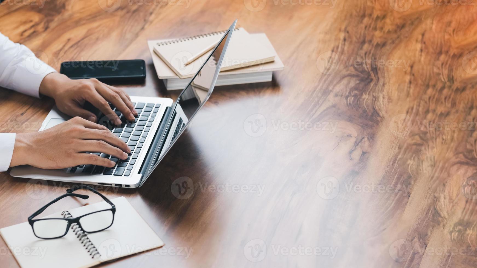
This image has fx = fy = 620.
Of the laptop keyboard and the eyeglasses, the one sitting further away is the laptop keyboard.
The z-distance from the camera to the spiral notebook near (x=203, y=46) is 1248 mm.
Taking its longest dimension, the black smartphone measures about 167 mm.
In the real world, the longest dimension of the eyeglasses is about 126 mm.
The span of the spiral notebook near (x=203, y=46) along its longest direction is 227 mm.
